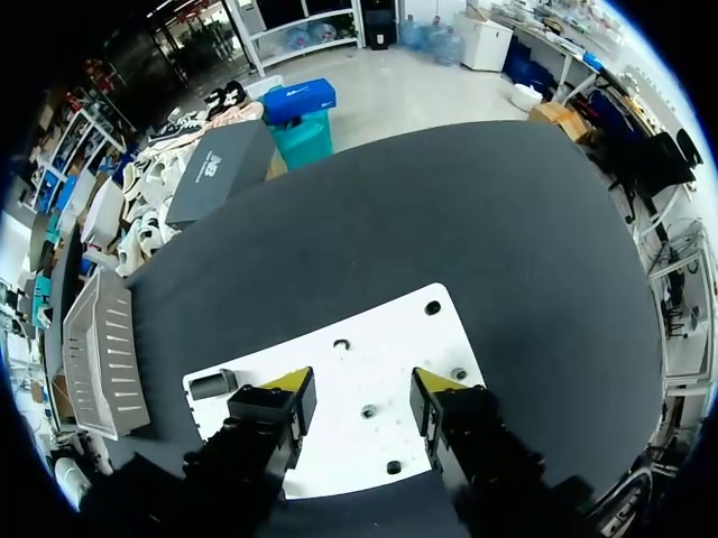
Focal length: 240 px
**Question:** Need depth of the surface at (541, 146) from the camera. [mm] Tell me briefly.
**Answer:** The depth of the surface at (541, 146) is 243 mm.

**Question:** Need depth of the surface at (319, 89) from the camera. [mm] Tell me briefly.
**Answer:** The depth of the surface at (319, 89) is 819 mm.

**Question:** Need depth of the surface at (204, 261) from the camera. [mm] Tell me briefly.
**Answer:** The depth of the surface at (204, 261) is 240 mm.

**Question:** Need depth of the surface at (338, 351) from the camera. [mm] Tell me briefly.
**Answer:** The depth of the surface at (338, 351) is 192 mm.

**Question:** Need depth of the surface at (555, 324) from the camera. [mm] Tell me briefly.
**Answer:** The depth of the surface at (555, 324) is 183 mm.

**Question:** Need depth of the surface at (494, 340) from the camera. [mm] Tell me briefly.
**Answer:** The depth of the surface at (494, 340) is 188 mm.

